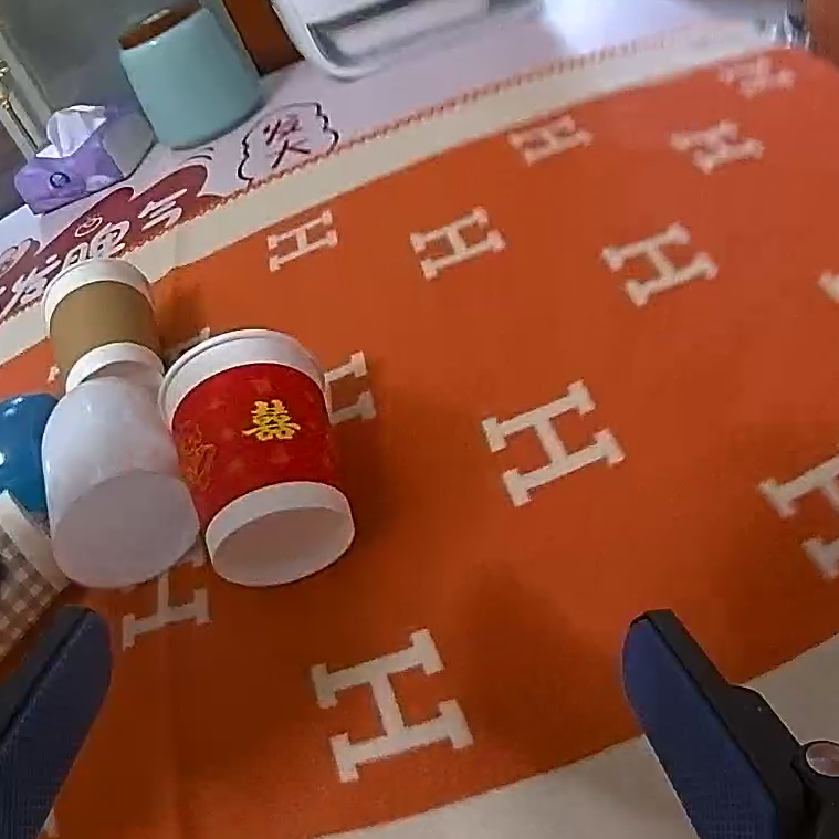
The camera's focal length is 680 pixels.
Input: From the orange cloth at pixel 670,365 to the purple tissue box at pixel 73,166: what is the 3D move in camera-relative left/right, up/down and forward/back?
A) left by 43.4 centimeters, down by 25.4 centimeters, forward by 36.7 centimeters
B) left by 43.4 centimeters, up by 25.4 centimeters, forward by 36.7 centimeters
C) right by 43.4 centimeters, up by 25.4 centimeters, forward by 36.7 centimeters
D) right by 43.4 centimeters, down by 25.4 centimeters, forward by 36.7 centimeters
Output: B
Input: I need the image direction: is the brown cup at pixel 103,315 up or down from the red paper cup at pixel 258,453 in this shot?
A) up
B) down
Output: A
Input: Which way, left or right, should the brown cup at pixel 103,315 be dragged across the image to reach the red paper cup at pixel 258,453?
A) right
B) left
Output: A
